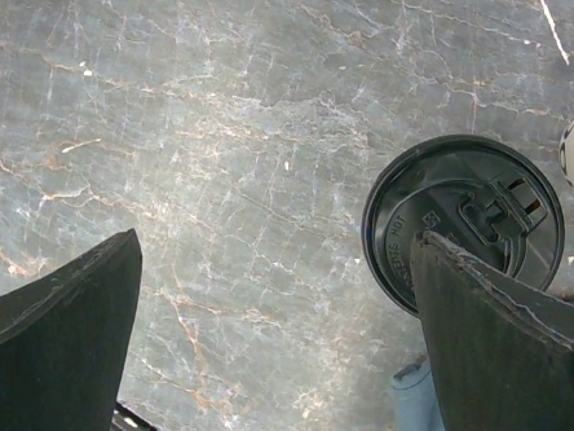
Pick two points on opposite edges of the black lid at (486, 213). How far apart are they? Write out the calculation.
Real size ≈ 8.5 cm
Opposite edges: (363, 238), (556, 200)
Size in the image = √((556 - 363)² + (238 - 200)²) = 197 px
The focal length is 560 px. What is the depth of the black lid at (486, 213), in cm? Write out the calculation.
Depth = focal length · real size / size in the image = 560 · 8.5 / 197 = 24.2 cm
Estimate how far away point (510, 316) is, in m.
0.09
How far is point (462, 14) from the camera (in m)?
0.35
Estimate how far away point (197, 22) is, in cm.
38.8
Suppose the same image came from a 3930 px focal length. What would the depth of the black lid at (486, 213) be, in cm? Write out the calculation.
Depth = focal length · real size / size in the image = 3930 · 8.5 / 197 = 169.6 cm
